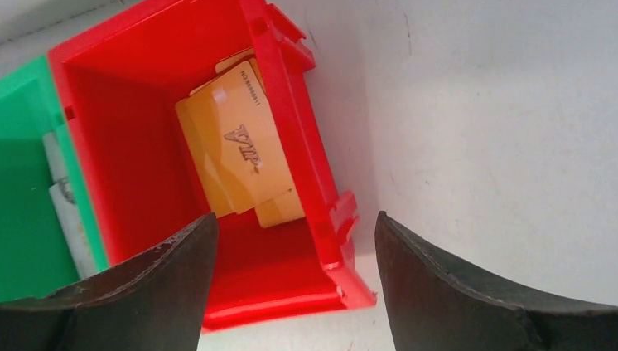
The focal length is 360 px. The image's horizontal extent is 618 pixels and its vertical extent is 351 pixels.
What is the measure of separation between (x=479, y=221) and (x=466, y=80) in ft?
0.263

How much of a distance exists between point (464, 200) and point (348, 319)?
106 mm

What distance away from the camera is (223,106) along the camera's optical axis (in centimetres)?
23.1

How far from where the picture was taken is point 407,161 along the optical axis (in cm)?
21.5

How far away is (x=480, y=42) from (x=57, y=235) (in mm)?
321

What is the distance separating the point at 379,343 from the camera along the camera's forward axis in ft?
0.752

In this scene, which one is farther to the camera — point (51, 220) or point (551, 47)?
point (51, 220)

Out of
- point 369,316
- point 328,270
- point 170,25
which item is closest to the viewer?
point 328,270

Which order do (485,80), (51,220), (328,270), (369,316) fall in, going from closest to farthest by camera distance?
(328,270), (485,80), (369,316), (51,220)

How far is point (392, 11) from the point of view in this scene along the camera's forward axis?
0.210m

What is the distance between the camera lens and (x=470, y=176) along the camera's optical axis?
0.206 meters

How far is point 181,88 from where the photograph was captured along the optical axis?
9.43 inches

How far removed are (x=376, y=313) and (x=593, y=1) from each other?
0.207 m

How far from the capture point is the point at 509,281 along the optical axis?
0.276ft

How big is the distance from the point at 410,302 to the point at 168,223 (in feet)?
0.532

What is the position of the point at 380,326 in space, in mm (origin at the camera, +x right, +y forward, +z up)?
(46, 228, -97)

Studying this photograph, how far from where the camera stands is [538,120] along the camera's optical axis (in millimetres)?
195

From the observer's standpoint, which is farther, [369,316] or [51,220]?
[51,220]

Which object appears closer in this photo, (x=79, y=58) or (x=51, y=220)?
(x=79, y=58)

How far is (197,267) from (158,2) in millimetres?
127

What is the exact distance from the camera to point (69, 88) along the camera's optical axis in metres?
0.180

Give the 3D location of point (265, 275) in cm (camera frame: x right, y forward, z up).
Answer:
(-2.6, 21.1, -5.9)

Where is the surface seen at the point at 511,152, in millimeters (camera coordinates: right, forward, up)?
(112, 200, 13)
